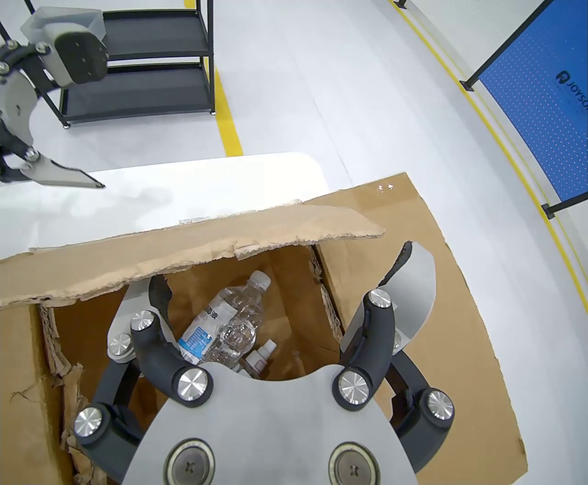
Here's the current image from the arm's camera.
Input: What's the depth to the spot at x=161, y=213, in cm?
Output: Its depth is about 34.9 centimetres.
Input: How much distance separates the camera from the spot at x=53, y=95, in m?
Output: Roughly 1.044 metres from the viewpoint.
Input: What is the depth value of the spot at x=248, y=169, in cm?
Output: Estimated at 40.7 centimetres.
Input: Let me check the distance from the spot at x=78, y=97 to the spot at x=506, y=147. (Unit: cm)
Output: It's about 315.6 centimetres.
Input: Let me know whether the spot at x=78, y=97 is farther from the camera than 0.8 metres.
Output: Yes
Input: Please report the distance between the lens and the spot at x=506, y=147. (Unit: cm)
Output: The spot at x=506, y=147 sits about 178.1 centimetres away.
